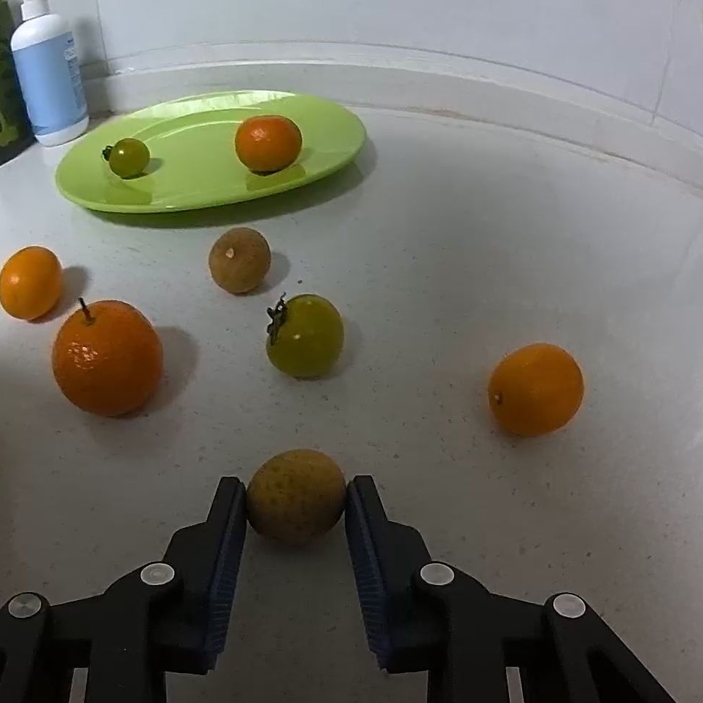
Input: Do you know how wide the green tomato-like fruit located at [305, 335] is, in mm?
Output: 27 mm
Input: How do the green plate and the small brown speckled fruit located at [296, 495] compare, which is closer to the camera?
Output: the small brown speckled fruit
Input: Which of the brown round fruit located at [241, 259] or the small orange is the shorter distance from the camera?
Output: the small orange
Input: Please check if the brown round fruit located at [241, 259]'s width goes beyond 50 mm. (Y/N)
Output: N
